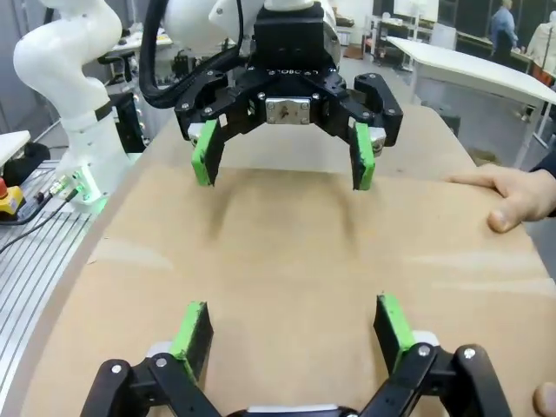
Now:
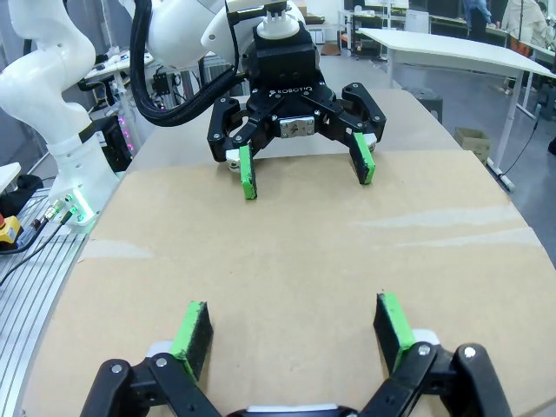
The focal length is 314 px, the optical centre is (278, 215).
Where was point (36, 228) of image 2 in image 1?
[39, 201]
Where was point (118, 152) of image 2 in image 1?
[129, 129]
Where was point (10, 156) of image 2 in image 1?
[19, 121]
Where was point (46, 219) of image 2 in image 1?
[50, 194]
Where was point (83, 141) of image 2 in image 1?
[99, 119]
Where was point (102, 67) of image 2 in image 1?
[124, 42]
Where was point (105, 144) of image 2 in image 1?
[118, 120]
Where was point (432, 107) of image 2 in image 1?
[450, 124]
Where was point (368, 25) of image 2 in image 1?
[394, 34]
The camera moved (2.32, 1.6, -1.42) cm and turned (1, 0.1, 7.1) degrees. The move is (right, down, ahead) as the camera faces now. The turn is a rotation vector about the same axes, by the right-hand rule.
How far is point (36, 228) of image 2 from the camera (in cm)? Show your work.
Same point in image 1: (39, 201)
Lens distortion: too large to triangulate
Depth by eye: about 59.7 cm
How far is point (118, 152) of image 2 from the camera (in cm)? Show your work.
Same point in image 1: (129, 129)
Lens distortion: too large to triangulate
Depth by eye: about 171.8 cm
